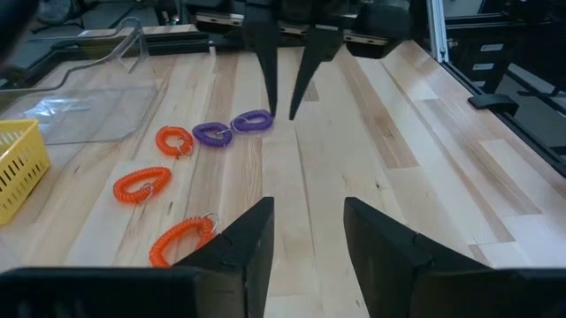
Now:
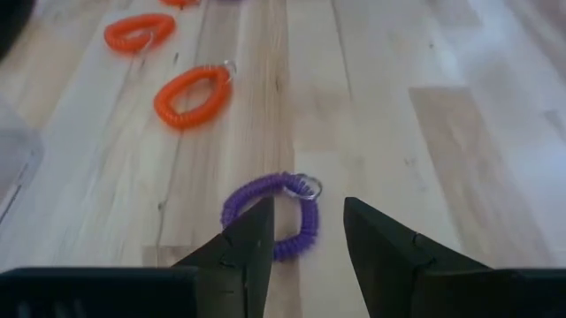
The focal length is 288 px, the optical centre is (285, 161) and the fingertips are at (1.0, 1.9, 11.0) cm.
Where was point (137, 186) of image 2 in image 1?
out of view
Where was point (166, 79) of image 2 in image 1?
[161, 228]
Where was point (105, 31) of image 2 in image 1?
[114, 186]
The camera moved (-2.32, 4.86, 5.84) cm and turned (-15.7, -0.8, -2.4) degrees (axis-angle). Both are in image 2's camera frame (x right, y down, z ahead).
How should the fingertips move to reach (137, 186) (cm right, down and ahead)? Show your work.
Match in image 1: out of view, so can't triangulate
Depth by eye ≈ 18.1 cm
Right of the camera = (x - centre x) * depth / focal length = (137 - 285) * 18.1 / 288 = -9.3 cm
Down from the camera = (y - centre y) * depth / focal length = (186 - 161) * 18.1 / 288 = 1.6 cm
Offset = (right, down, depth) - fingertips = (-9.3, 1.6, 18.1) - (1.0, 1.9, 11.0) = (-10.3, -0.3, 7.1) cm
Would closing now pinch that exact spot? no
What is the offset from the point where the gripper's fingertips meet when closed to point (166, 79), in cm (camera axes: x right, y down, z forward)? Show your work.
Match in image 1: (161, 228)
Lens distortion: small
Corrected for the turn = (161, 228) rotated by (15.7, 0.8, 2.4) degrees = (168, 143)
Disparity in y = 143 - 79 = 64 px
Pixels from centre = 143 - 161 = -18 px
Depth = (focal length * move down - pixels from centre * move ahead) / disparity = (288 * 4.86 - (-18) * 5.84) / 64 = (1399.68 - (-105.12)) / 64 = 1504.8 / 64 = 23.5 cm
Right of the camera = (x - centre x) * depth / focal length = (166 - 285) * 23.5 / 288 = -9.7 cm
Down from the camera = (y - centre y) * depth / focal length = (79 - 161) * 23.5 / 288 = -6.7 cm
Offset = (right, down, depth) - fingertips = (-9.7, -6.7, 23.5) - (1.0, 1.9, 11.0) = (-10.7, -8.6, 12.5) cm
Would closing now pinch that exact spot? no
